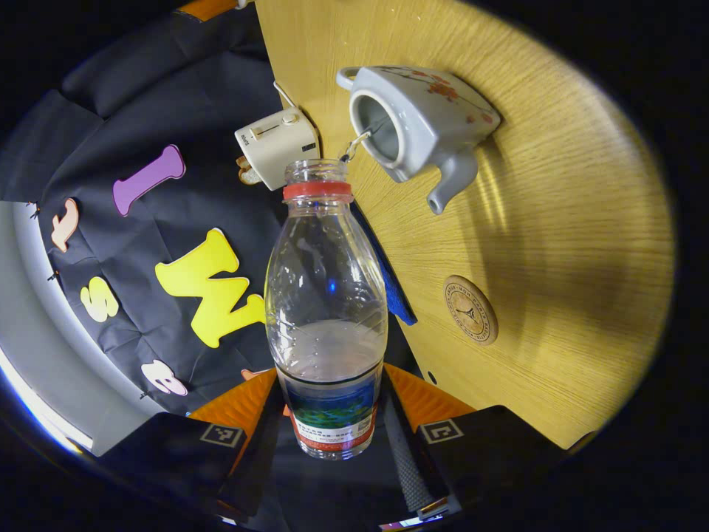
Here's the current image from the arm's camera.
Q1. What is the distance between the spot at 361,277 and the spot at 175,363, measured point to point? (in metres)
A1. 0.898 metres

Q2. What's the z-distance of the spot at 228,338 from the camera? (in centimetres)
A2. About 60.9 centimetres from the camera.

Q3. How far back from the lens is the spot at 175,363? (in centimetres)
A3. The depth is 59.2 centimetres.

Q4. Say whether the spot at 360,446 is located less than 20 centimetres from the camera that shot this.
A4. Yes.

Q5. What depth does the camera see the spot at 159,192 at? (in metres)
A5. Its depth is about 0.494 metres.

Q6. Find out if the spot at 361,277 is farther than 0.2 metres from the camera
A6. No.

